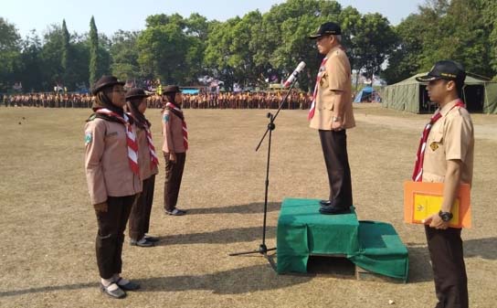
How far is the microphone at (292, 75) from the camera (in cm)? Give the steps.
Edges: (304, 61), (285, 87)
True size across the line of sight ≈ 35.4 cm
Apparent size = √((304 − 285)² + (87 − 61)²) = 32 px
Focal length ≈ 430 px
Distance from the camera = focal length × true size / apparent size = 430 × 35.4 / 32 = 475.7 cm
